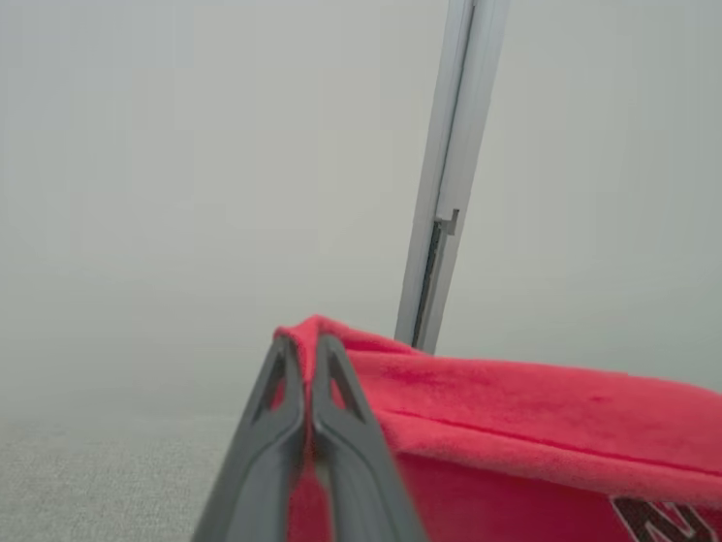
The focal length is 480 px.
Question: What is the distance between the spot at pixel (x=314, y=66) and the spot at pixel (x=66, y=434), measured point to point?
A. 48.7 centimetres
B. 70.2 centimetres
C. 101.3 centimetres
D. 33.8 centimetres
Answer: A. 48.7 centimetres

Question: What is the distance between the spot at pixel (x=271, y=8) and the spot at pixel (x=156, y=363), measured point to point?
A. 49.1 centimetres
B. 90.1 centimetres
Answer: A. 49.1 centimetres

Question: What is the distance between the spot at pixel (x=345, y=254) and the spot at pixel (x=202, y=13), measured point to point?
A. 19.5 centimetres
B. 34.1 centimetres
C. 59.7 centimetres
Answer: B. 34.1 centimetres

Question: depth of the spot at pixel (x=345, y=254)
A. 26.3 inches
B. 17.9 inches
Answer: A. 26.3 inches

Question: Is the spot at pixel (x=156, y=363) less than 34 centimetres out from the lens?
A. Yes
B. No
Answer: B. No

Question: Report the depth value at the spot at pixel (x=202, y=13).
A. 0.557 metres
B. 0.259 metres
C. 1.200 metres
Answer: A. 0.557 metres

